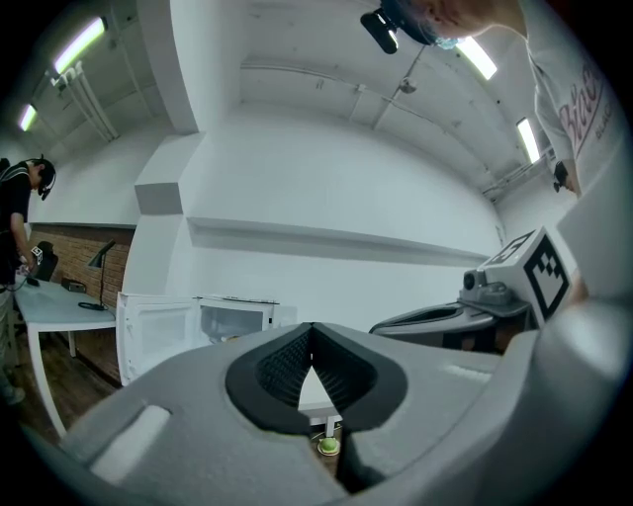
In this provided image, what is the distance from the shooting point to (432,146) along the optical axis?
171.5 centimetres

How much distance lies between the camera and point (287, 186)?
100.3 centimetres

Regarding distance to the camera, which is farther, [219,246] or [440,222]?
[440,222]

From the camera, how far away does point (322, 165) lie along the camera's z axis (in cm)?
114.5

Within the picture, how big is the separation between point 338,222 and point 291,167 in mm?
580

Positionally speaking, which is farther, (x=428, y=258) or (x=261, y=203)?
(x=428, y=258)

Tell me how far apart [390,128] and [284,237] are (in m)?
2.13

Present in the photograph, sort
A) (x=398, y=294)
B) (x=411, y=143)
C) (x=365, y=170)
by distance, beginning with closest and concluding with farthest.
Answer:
(x=398, y=294) → (x=365, y=170) → (x=411, y=143)

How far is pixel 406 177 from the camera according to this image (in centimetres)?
140.3

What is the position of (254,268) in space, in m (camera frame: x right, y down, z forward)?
(-0.405, 0.113, 0.949)

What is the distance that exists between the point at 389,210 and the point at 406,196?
1.235 ft

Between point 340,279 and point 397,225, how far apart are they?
0.65 m

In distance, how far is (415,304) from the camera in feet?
3.70

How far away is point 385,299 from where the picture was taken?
3.538ft

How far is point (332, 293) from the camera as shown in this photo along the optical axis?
101.1cm

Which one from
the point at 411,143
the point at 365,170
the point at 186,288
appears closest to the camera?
the point at 186,288

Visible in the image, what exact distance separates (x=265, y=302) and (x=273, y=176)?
0.88m

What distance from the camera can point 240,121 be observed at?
113.6cm

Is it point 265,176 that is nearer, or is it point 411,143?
point 265,176

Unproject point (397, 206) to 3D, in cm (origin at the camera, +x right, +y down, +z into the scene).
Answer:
(73.0, -40.8, 121.0)

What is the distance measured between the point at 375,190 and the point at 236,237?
1182mm

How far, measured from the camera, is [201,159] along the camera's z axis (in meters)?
0.82

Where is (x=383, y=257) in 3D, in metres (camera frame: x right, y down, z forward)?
(0.566, 0.051, 1.184)
